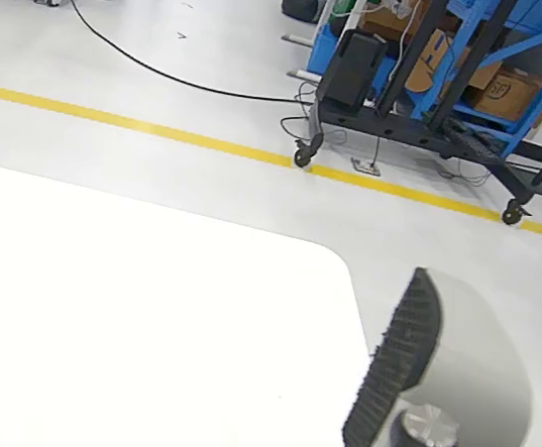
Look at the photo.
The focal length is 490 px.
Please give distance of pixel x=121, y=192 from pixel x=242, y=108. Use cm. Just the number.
100.7

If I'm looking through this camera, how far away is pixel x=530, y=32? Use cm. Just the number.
253.7

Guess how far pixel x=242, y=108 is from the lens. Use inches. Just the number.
96.5

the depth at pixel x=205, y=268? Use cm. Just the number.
38.3

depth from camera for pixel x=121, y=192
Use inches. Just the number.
63.8

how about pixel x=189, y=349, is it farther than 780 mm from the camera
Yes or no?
no

